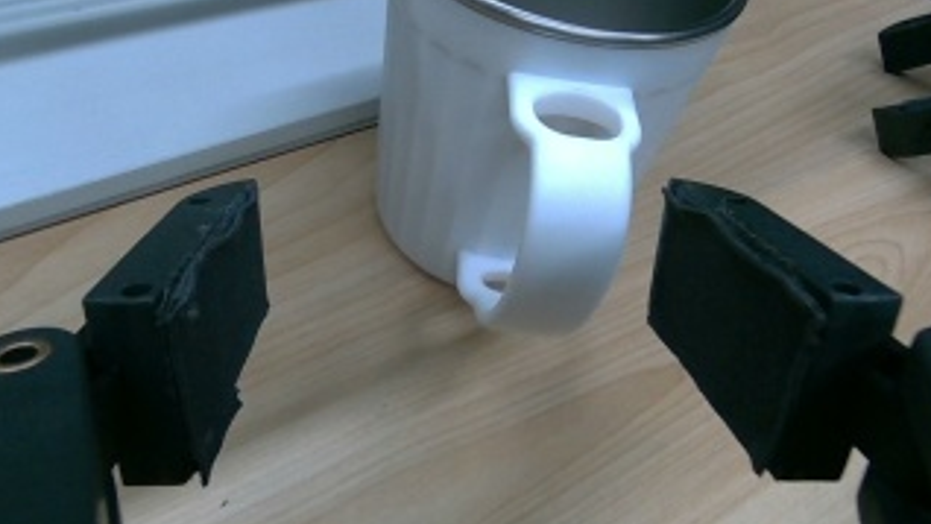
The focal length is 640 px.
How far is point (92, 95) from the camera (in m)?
0.224
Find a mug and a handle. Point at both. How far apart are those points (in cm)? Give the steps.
Mug: pixel (546, 95), depth: about 13.7 cm
Handle: pixel (560, 221), depth: about 12.6 cm
Gap across the image: about 2.7 cm
Depth gap = 13.7 - 12.6 = 1.1 cm
Total distance = sqrt(gap across the image^2 + depth gap^2) = sqrt(2.7^2 + 1.1^2) = 2.9 cm
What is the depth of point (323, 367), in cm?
18.6
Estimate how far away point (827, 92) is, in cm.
30.9
